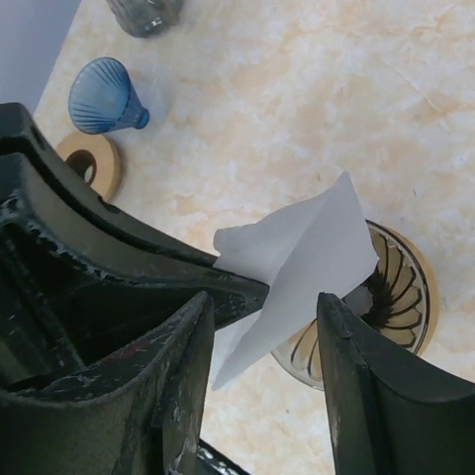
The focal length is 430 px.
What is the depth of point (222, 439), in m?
0.498
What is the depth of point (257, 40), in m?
0.536
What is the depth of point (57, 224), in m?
0.104
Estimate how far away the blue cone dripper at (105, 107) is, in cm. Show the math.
True span ≈ 9.2 cm
Edge pixels: (84, 67), (118, 130)
Span in the image = sqrt((118 - 84)^2 + (130 - 67)^2) = 72 px
Depth = focal length * true span / span in the image = 430 * 9.2 / 72 = 54.9 cm
